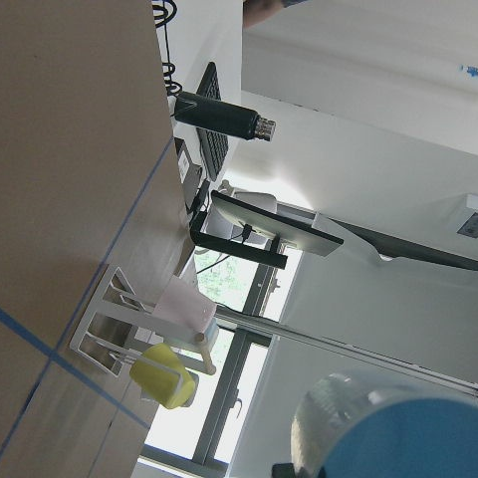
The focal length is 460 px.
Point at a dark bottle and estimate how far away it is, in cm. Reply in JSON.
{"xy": [201, 112], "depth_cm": 103.8}
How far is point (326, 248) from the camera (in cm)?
114.9
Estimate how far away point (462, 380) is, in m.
1.385
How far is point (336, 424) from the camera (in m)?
0.207
